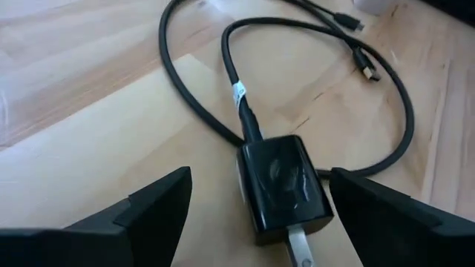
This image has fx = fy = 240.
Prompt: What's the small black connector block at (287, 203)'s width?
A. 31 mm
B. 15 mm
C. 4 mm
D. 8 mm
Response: A. 31 mm

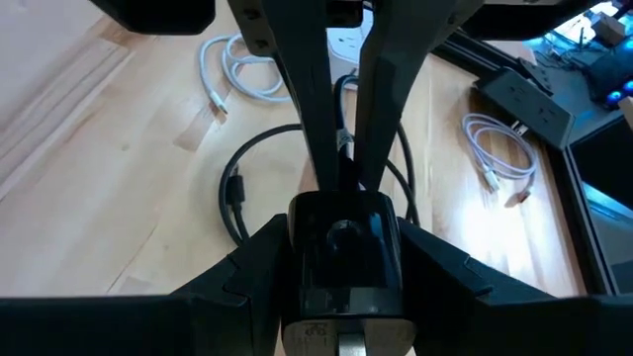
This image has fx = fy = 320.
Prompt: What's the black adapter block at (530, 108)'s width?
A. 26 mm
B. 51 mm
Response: B. 51 mm

